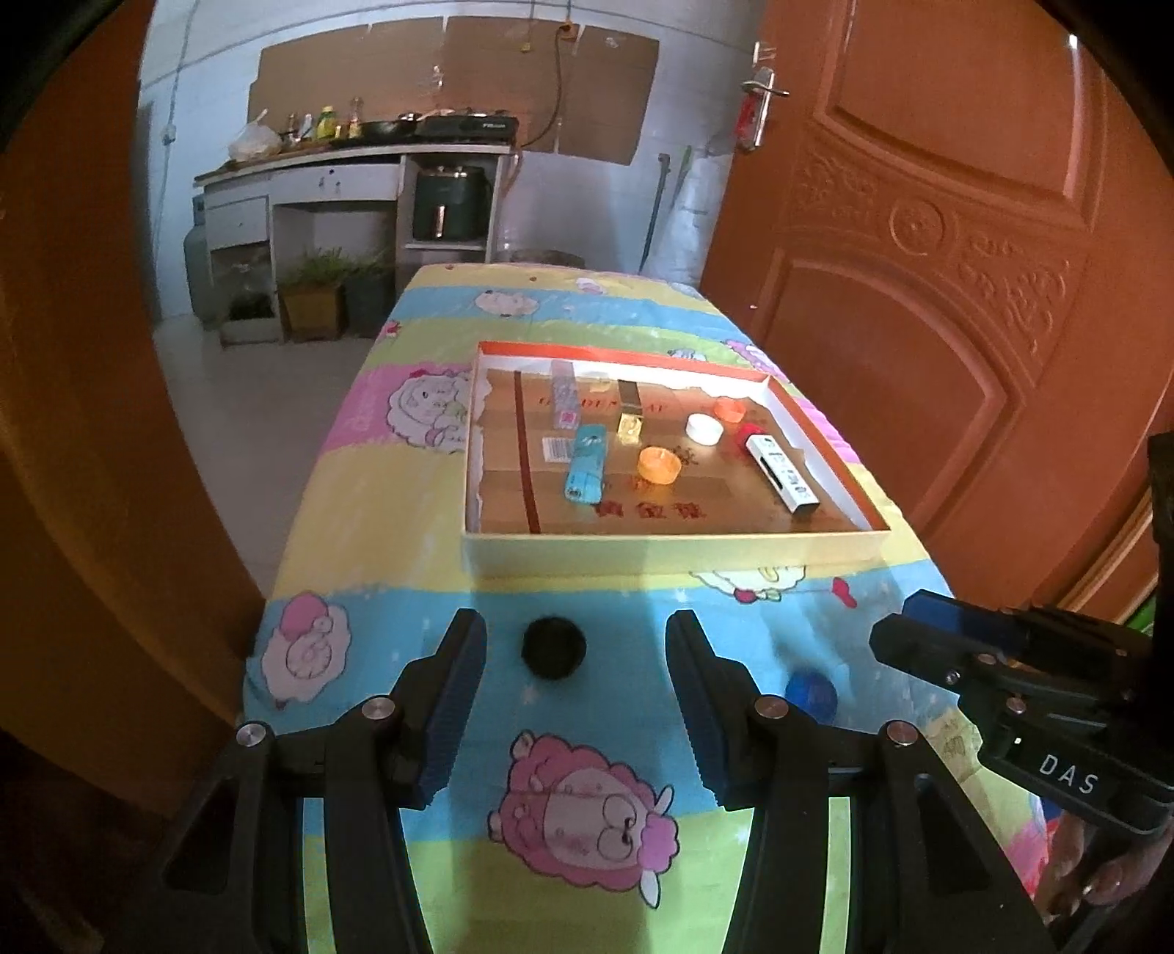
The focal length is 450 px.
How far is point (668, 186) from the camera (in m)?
1.614
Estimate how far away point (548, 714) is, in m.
0.191
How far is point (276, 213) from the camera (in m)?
1.089
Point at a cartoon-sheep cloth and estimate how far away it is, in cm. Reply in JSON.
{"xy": [410, 469], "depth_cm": 29.1}
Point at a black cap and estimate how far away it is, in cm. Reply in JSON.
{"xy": [554, 648], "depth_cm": 21.2}
